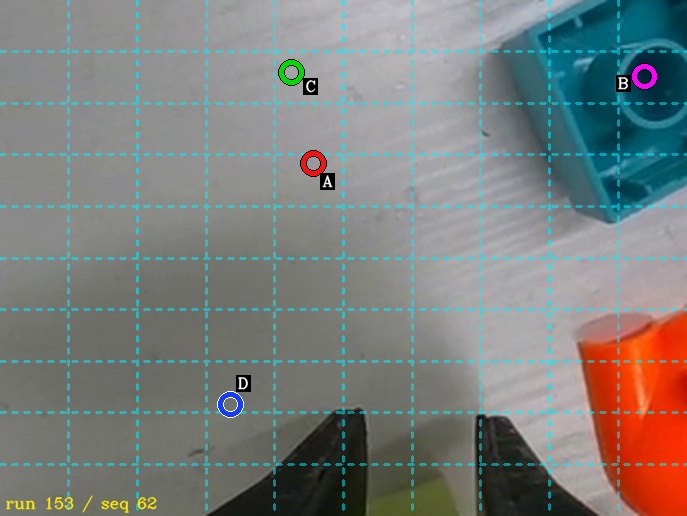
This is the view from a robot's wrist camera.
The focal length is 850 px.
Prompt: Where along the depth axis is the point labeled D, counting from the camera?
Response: ~153 millimetres

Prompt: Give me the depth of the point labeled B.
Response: ~132 millimetres

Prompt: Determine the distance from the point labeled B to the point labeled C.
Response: ~57 millimetres

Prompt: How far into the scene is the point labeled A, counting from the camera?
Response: ~147 millimetres

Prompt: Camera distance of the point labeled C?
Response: ~145 millimetres

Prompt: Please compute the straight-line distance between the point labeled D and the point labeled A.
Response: ~45 millimetres

